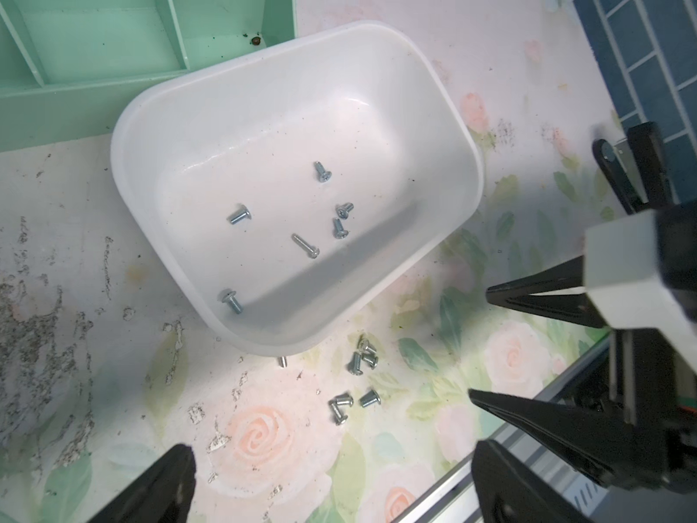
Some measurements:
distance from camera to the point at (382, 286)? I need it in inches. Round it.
about 8 inches
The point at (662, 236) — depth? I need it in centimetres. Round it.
about 11 centimetres
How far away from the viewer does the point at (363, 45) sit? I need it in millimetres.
about 235 millimetres
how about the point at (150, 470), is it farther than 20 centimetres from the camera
no
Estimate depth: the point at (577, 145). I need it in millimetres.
about 448 millimetres
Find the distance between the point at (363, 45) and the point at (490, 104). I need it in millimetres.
about 224 millimetres
